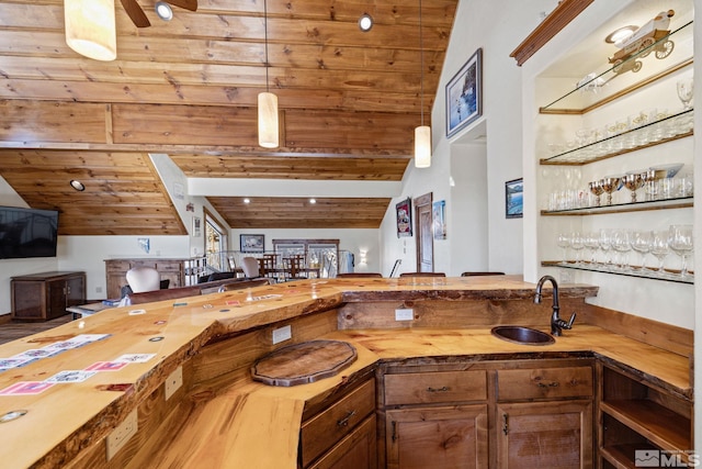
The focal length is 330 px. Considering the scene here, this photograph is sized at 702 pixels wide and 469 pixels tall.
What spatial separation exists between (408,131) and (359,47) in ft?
4.08

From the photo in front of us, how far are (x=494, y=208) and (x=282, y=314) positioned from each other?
2658mm

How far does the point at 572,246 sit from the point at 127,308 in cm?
261

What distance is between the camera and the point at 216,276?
15.2ft

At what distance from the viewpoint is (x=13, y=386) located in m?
0.80

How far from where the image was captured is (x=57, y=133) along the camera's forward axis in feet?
13.1

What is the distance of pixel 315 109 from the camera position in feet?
14.1

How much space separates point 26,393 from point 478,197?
432cm

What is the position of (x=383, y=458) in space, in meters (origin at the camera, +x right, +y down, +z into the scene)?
(0.16, 1.07, 1.56)

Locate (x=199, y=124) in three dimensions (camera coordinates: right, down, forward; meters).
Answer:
(-1.94, -1.40, 4.15)

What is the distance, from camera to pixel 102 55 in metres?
1.40

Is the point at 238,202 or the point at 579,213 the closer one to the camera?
the point at 579,213

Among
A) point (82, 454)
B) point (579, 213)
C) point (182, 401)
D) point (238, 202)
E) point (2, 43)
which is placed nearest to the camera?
point (82, 454)

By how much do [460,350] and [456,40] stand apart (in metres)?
3.82

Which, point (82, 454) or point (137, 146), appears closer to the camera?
point (82, 454)

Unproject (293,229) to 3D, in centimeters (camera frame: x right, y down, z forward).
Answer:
(-166, -16, 941)

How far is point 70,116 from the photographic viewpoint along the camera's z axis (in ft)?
13.1

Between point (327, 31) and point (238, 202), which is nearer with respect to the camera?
point (327, 31)

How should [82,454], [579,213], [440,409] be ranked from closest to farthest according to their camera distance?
1. [82,454]
2. [440,409]
3. [579,213]

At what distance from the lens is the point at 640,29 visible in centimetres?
152

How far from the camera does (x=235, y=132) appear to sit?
4.19 m

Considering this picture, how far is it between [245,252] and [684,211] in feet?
30.0

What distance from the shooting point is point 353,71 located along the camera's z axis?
4.15 meters
